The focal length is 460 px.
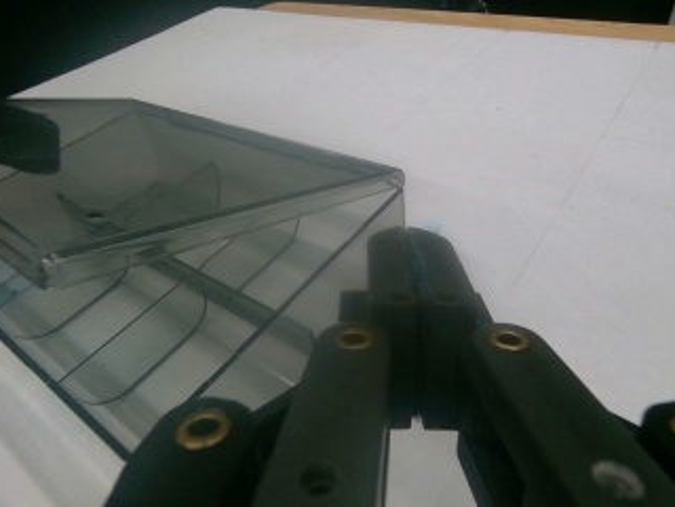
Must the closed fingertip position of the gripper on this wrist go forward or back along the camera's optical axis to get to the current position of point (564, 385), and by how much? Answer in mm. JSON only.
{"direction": "back", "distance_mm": 53}

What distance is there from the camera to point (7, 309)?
0.747ft

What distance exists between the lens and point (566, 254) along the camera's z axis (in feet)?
0.632

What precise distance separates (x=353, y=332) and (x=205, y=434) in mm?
26

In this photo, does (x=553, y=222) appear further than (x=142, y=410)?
Yes

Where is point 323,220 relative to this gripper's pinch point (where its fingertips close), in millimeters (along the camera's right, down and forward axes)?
(-23, -23, 127)

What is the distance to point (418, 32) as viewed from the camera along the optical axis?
425mm

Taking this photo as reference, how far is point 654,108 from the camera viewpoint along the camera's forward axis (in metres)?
0.267

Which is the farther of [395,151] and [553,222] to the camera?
[395,151]

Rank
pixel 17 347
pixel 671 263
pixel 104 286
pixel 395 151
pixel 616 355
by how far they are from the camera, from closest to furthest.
pixel 616 355, pixel 671 263, pixel 17 347, pixel 104 286, pixel 395 151

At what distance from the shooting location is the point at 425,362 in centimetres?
7.7

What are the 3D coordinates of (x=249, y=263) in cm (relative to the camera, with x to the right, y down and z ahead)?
(-4.1, 0.5, 22.3)

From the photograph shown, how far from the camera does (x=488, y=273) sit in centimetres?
19.2

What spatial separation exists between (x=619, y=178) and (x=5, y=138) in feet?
0.974

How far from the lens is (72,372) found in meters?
0.191

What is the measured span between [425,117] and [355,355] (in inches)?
10.42

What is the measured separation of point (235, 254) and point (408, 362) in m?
0.164

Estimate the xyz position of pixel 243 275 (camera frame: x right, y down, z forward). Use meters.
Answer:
(-0.043, 0.010, 0.217)

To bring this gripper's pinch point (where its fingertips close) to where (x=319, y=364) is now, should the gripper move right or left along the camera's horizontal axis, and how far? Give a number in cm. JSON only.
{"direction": "left", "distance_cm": 1.9}

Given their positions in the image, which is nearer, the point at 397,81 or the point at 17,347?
the point at 17,347

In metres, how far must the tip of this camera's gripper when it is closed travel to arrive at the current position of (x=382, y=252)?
0.015

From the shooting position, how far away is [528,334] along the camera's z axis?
71mm

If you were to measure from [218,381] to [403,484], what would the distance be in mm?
79

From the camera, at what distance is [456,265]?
9.1 centimetres

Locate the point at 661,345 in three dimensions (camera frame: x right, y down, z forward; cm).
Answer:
(11.4, 3.2, 15.3)

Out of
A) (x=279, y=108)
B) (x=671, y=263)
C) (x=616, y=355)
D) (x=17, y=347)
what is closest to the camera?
(x=616, y=355)

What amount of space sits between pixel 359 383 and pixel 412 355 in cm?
2.0
